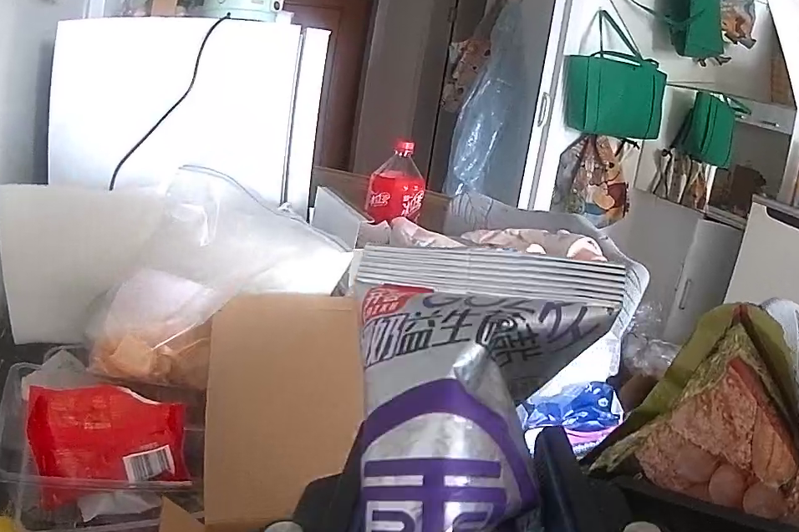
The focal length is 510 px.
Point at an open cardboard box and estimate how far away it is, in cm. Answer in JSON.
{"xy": [280, 397], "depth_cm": 36.3}
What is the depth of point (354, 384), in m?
0.396
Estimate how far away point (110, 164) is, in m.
0.708
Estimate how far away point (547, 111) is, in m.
1.876
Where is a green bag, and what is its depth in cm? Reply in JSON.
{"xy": [719, 423], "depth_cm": 12.3}
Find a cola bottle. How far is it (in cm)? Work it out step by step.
Location: (393, 184)
Edge pixels: (368, 182), (424, 182)
Apparent size = 424 − 368 = 56 px
Physical size ≈ 9.1 cm
Distance = focal length × physical size ÷ apparent size = 510 × 9.1 ÷ 56 = 82.9 cm
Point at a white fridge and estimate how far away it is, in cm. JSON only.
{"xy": [188, 111], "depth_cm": 74.1}
